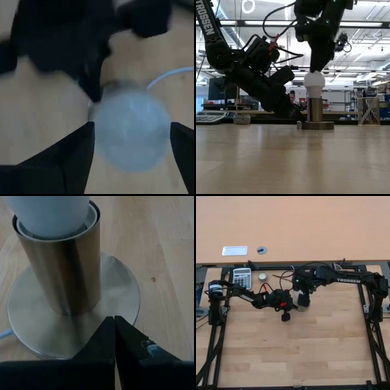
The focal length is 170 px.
### From the tips of the fingers, how far forward along the approach axis is the lightbulb at 131,129?
1.1 centimetres

